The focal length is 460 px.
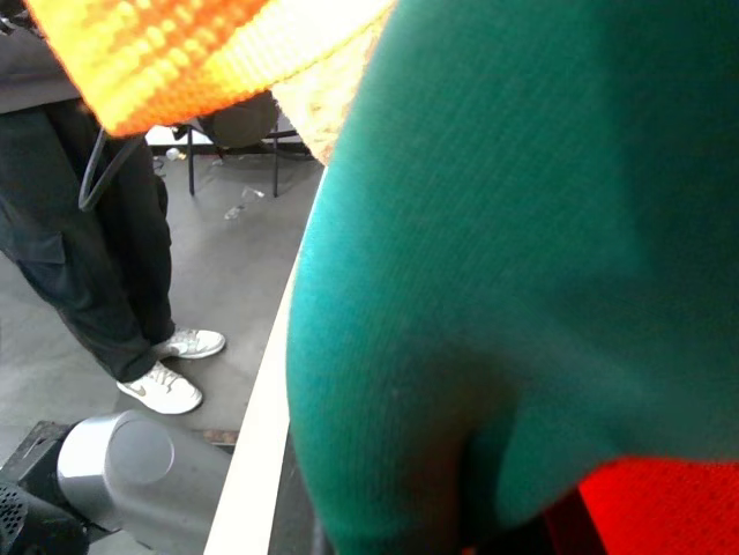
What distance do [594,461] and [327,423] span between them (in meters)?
0.039

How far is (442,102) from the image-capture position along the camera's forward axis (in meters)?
0.053

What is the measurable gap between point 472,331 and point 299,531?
0.038 m

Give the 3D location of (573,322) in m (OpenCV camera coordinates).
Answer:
(0.028, 0.006, 0.060)

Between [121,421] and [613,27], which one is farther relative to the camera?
[121,421]

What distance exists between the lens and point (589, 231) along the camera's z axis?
0.056m

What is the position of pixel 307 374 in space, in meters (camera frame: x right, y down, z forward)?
(-0.007, 0.013, 0.061)

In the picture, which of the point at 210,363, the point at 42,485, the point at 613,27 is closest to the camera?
the point at 613,27

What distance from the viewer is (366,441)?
0.196 feet

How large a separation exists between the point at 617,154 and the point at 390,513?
5.4 centimetres

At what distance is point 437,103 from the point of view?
5.3 centimetres

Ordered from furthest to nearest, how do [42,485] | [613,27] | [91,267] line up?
[91,267] > [42,485] > [613,27]

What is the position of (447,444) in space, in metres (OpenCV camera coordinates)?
(0.012, 0.023, 0.063)

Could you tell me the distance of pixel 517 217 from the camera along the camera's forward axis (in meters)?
0.055

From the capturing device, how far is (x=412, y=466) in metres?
0.061

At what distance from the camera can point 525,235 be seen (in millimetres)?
56

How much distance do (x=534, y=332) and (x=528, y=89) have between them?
31mm

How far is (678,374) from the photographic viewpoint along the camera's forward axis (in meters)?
0.063

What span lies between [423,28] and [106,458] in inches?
14.11

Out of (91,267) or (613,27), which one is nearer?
(613,27)

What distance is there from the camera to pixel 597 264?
5.7 centimetres

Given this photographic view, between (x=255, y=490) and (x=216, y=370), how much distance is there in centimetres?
109.9

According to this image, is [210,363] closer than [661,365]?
No
